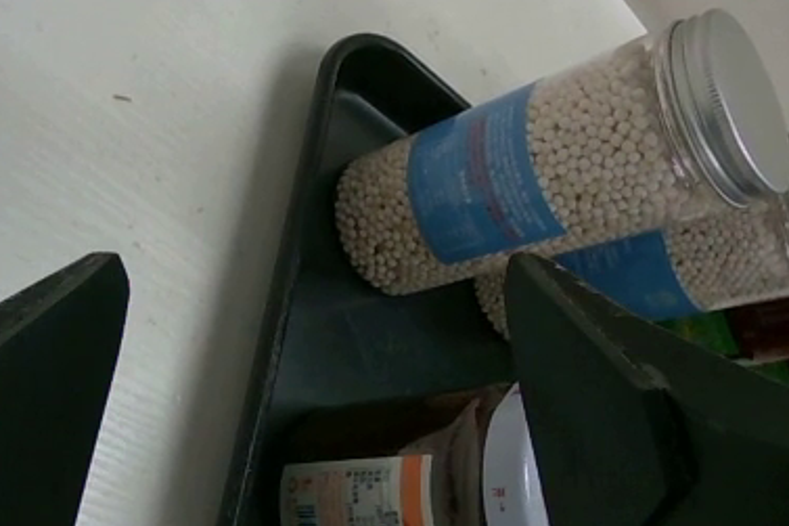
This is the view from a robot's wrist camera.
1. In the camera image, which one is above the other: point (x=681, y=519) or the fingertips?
The fingertips
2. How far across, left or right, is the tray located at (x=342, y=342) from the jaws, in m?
Right by 0.006 metres
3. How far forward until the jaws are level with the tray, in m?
0.063 metres
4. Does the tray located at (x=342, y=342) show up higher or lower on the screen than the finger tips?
Lower
